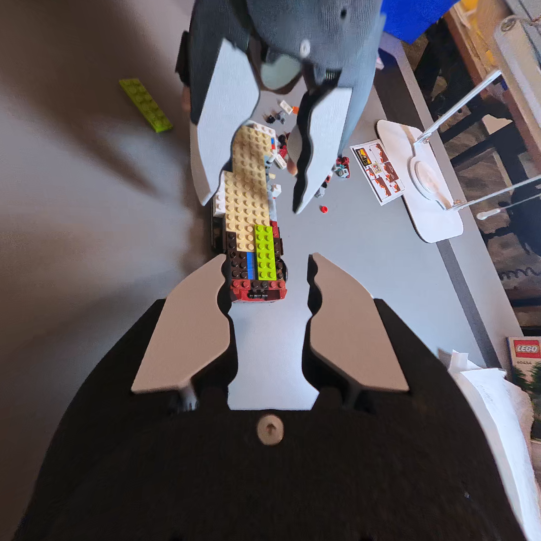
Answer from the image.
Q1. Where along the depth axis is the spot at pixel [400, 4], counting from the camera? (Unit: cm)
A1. 45.8 cm

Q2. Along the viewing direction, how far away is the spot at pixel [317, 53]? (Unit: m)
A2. 0.120 m

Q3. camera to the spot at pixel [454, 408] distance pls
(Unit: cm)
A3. 5.7 cm

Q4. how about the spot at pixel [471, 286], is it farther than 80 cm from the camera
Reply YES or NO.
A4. NO

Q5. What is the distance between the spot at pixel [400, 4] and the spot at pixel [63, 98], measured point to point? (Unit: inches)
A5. 25.6 in

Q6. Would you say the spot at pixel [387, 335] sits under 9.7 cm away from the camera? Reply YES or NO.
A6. YES

